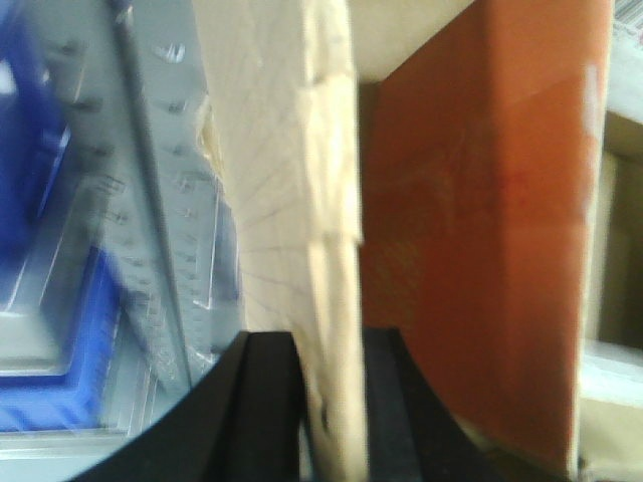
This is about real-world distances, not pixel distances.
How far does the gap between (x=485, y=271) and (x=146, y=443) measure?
0.491 ft

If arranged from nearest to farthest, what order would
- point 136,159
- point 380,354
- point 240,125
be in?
point 380,354
point 240,125
point 136,159

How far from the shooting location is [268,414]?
78 millimetres

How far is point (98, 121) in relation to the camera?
0.340 m

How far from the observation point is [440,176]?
9.26 inches

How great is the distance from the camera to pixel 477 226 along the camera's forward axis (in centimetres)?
20.1

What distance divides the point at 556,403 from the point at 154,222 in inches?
14.30

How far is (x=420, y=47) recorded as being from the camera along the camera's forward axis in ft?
0.893

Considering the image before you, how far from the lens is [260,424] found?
76mm

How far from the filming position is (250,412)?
7.9cm

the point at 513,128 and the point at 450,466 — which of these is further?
the point at 513,128

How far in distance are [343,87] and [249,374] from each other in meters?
0.051

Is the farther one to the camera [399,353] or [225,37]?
[225,37]

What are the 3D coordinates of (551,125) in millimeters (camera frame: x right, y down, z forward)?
(80, -31, 165)

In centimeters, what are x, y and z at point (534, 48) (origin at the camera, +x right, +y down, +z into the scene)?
(7.7, -5.8, 17.1)

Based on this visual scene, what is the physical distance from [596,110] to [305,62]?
119 mm

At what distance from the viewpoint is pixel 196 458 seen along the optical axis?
6.5 cm

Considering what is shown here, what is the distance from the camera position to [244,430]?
75 mm

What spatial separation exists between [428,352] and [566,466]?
0.080m

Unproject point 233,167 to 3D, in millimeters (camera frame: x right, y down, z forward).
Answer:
(-27, -18, 176)

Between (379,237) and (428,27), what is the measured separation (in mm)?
116

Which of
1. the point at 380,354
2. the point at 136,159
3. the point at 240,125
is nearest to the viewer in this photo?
the point at 380,354
